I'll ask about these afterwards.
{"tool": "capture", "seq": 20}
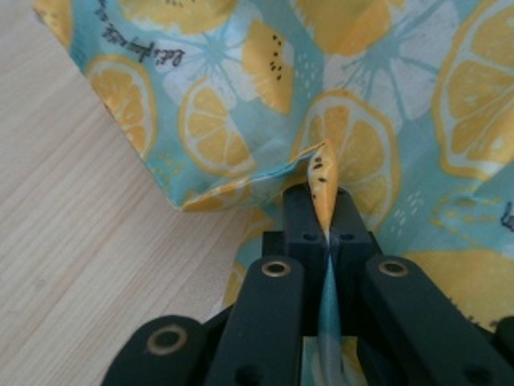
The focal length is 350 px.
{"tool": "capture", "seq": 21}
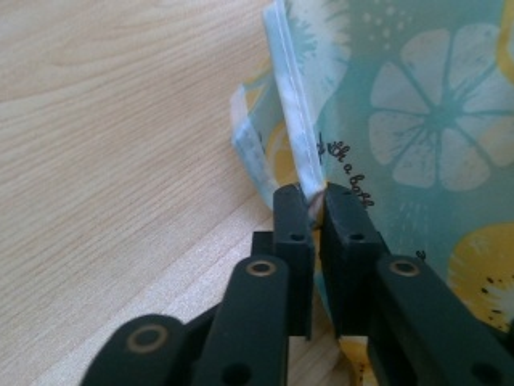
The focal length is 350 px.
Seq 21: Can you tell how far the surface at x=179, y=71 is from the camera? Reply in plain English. I'd estimate 0.154m.
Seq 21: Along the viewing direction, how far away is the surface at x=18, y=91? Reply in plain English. The surface at x=18, y=91 sits about 0.150m away.
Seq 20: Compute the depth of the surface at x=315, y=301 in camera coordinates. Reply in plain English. It's about 0.083m away.
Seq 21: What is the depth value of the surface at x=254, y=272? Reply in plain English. 0.070m from the camera.
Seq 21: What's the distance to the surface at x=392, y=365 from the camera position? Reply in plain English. Roughly 0.064m from the viewpoint.
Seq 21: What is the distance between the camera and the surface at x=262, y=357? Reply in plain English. Maybe 0.049m.
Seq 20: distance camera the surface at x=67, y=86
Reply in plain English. 0.238m.
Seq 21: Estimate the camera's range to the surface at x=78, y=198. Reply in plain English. Depth: 0.134m.
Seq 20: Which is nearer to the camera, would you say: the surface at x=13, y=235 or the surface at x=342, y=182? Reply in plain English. I'd say the surface at x=342, y=182.
